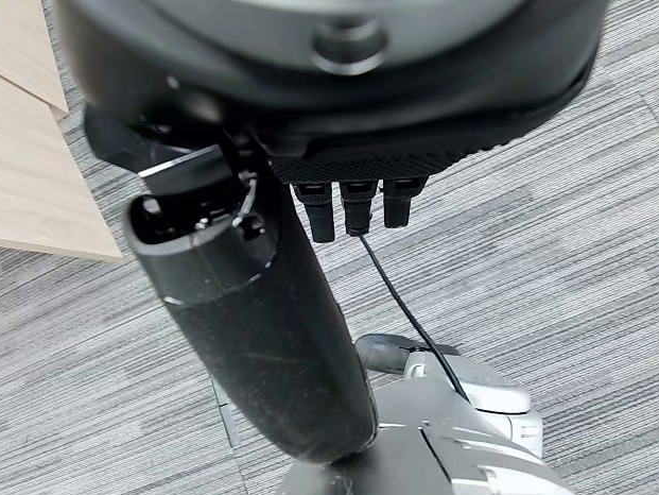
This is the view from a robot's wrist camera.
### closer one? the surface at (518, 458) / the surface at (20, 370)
the surface at (518, 458)

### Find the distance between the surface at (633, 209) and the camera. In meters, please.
0.547 m

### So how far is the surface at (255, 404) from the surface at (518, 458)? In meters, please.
0.121 m

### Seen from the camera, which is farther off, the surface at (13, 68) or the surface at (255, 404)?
the surface at (13, 68)

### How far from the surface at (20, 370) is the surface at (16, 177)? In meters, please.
0.458 m

